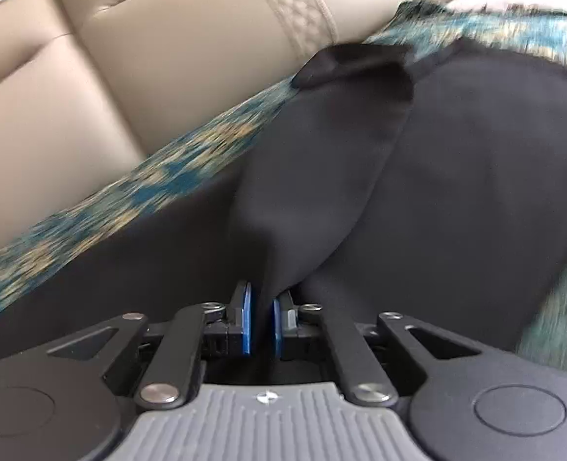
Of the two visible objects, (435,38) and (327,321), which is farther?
(435,38)

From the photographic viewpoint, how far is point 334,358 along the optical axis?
70 mm

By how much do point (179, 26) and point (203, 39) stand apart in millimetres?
44

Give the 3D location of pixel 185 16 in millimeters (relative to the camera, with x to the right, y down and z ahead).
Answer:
(-146, -320, 467)

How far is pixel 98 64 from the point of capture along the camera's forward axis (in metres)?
0.45

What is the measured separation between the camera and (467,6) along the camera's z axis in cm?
57.3

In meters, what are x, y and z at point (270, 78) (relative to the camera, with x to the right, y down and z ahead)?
(-0.018, -0.234, 0.530)

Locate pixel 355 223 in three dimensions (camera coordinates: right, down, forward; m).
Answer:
(0.034, -0.003, 0.168)

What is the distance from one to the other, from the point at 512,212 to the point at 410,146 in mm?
70

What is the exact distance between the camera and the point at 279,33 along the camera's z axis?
51.3cm

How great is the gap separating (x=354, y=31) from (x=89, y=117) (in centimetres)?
45.7

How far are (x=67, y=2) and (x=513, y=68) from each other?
2.036 ft

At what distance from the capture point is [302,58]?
1.769 ft

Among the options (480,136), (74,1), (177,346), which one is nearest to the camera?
(177,346)

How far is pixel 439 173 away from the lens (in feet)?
0.56

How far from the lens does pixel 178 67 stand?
0.48 metres

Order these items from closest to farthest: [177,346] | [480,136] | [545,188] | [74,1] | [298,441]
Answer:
1. [298,441]
2. [177,346]
3. [545,188]
4. [480,136]
5. [74,1]

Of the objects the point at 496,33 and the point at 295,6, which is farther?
the point at 295,6

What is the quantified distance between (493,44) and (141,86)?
1.522 feet

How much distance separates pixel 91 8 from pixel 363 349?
0.61 meters

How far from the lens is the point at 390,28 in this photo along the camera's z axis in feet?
1.79

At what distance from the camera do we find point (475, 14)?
0.44 meters

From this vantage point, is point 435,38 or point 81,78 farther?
point 81,78
